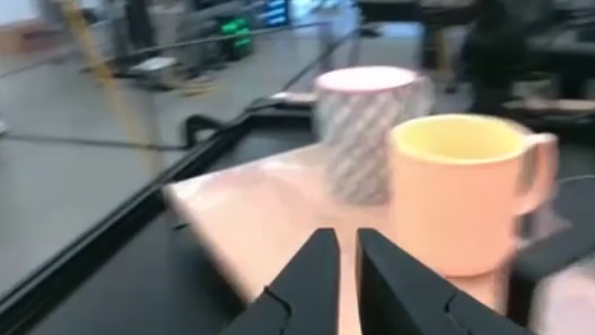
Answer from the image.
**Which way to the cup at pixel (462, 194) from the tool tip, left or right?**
right

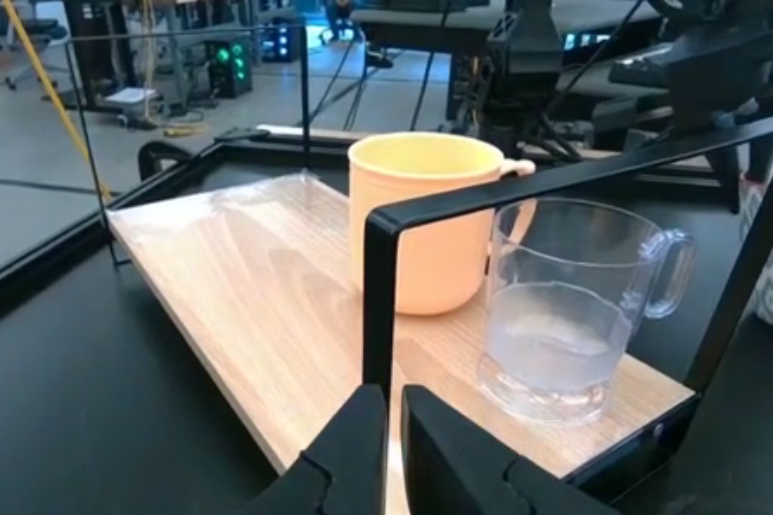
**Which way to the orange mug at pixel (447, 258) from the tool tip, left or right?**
right

